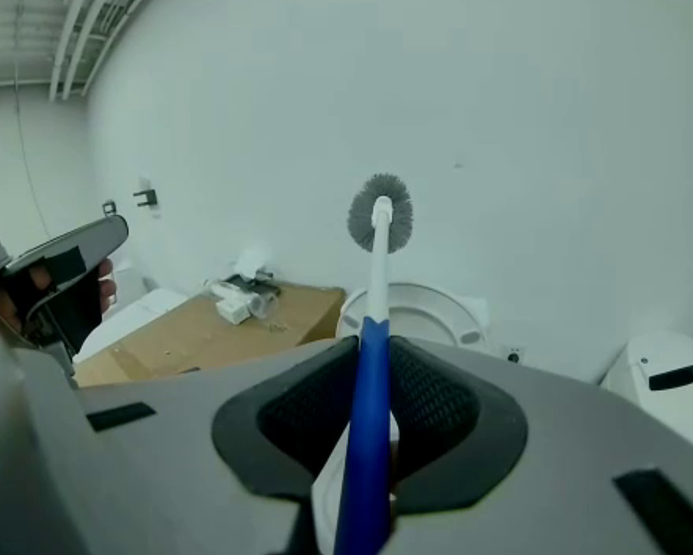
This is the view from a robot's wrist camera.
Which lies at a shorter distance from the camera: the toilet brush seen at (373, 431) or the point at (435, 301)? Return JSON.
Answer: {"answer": "toilet brush seen at (373, 431)"}
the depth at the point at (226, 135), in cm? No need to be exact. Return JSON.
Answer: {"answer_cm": 78}
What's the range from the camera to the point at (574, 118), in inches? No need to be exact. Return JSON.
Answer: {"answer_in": 12}
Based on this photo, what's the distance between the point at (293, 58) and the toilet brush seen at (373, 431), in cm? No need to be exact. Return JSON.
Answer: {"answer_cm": 88}
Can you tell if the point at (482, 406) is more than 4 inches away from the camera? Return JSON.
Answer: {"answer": false}
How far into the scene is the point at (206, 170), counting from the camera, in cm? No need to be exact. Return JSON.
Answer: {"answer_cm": 90}
